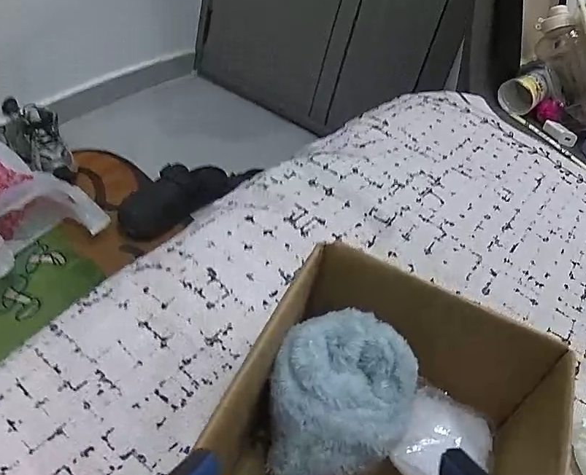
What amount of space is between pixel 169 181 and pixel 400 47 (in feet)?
2.098

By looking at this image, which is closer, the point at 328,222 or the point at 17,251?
the point at 328,222

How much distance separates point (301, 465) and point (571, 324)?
290mm

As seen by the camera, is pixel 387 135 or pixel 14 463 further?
pixel 387 135

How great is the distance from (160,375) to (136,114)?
1.251 m

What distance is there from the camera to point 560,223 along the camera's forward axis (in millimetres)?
530

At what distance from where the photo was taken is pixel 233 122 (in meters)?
1.488

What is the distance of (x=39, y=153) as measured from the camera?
1093 mm

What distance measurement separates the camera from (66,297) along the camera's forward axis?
0.902 m

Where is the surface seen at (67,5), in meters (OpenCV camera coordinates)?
(-0.548, -0.586, 1.162)

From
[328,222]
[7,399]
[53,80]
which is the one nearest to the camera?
[7,399]

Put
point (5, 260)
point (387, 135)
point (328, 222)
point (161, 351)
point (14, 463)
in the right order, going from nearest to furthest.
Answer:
1. point (14, 463)
2. point (161, 351)
3. point (328, 222)
4. point (387, 135)
5. point (5, 260)

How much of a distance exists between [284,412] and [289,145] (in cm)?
125.1

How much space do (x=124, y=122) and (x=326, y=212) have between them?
42.84 inches

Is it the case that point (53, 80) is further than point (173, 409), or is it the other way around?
point (53, 80)

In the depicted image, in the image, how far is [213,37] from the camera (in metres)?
1.599

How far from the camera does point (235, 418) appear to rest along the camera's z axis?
229 mm

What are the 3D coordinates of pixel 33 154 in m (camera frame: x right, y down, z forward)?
(-0.568, -0.200, 1.094)

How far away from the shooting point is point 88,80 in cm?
135.9

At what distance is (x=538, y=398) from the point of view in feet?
0.887

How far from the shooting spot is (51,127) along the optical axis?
1131 millimetres

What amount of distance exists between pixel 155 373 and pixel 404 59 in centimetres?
114.4

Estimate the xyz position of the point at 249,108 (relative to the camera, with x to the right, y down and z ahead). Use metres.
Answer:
(-0.130, -0.382, 1.562)
